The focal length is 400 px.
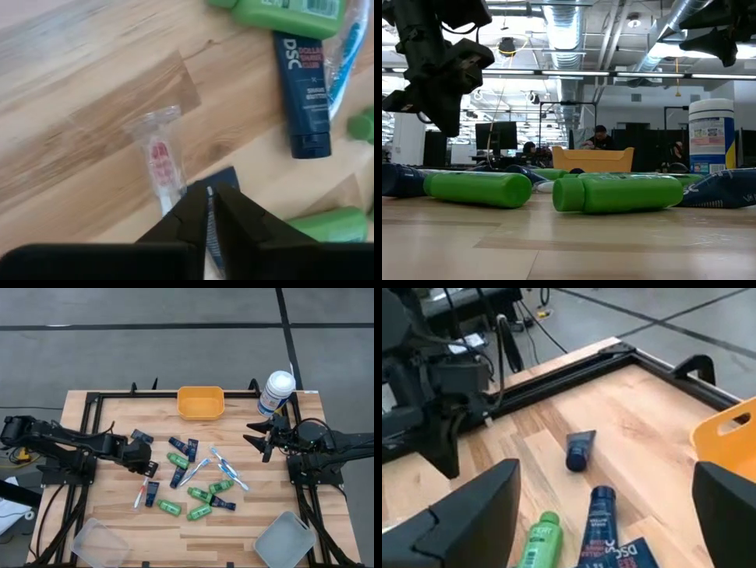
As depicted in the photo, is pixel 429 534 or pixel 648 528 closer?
pixel 429 534

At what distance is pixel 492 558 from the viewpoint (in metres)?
0.084

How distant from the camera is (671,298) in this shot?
3.989m

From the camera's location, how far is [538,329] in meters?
4.086

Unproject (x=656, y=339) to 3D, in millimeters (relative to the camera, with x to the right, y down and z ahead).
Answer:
(707, -709, 3187)

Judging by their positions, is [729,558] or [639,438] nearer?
[729,558]

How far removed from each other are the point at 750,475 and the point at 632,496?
138mm

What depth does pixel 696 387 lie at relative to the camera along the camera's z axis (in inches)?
25.35

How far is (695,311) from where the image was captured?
11.567ft

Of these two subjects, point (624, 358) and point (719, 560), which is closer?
point (719, 560)

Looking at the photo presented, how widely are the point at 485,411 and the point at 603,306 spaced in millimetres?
3876

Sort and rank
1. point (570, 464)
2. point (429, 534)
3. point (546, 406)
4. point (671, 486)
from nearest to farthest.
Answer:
point (429, 534), point (671, 486), point (570, 464), point (546, 406)

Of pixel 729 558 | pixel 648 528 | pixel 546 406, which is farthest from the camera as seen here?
pixel 546 406

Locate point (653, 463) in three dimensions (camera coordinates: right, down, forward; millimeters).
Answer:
(112, 46, 534)

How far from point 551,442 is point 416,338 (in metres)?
0.288

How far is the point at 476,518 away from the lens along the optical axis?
73mm

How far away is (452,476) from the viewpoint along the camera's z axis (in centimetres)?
48.5

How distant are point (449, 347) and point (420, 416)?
11.4cm

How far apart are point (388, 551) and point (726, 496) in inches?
2.64

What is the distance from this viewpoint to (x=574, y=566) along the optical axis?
16.68 inches

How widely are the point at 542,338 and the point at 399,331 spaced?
3567mm

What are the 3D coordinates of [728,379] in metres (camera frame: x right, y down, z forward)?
(0.963, -0.295, 2.402)

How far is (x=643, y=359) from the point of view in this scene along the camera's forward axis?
78.3cm
